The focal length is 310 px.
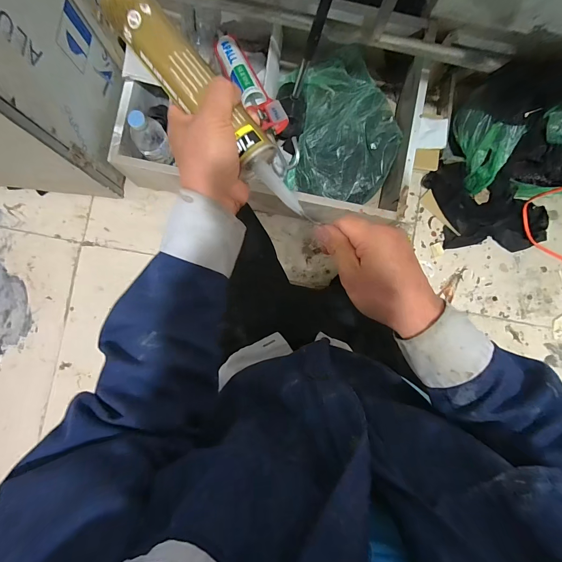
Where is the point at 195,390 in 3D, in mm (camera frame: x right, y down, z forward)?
(-74, 95, 272)

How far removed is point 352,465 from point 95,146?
0.73m

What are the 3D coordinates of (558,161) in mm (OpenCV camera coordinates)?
(623, -268, 706)

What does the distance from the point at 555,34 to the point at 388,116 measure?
1.178ft

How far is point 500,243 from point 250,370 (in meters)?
0.77

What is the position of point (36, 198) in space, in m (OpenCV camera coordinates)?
(-0.605, -0.203, 0.776)

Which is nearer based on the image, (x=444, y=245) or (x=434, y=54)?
(x=434, y=54)

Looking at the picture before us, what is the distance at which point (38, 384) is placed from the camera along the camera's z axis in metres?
0.76

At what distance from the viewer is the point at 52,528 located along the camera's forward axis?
0.18 metres

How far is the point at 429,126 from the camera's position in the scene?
779 mm

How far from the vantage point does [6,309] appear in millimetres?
755

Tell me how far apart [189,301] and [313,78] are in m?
0.67

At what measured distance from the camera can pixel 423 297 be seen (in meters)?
0.27

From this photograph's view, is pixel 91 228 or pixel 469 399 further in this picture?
pixel 91 228

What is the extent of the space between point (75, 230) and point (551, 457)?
931mm

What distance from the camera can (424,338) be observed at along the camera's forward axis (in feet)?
0.88

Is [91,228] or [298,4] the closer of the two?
[298,4]

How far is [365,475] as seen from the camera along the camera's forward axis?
0.20m

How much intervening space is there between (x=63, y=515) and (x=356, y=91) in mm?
799

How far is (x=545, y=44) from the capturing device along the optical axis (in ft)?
2.23

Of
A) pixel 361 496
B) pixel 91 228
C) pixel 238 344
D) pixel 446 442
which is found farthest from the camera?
pixel 91 228

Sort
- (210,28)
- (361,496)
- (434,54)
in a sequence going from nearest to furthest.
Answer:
(361,496)
(434,54)
(210,28)

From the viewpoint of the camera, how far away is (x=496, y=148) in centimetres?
71.0
